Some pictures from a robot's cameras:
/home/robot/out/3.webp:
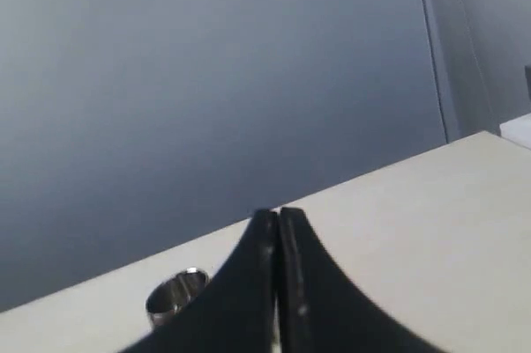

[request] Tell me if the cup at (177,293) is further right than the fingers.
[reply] no
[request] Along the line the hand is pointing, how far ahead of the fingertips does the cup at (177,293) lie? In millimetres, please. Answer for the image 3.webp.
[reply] ~278 mm
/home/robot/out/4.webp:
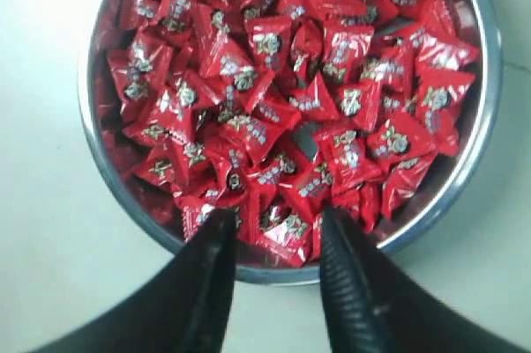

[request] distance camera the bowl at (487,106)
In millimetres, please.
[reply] ~207 mm
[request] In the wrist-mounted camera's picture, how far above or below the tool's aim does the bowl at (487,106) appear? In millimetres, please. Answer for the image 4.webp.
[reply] up: 7 mm
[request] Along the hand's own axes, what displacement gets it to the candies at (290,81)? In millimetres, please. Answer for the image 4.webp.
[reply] right: 8 mm, then up: 4 mm, then forward: 156 mm
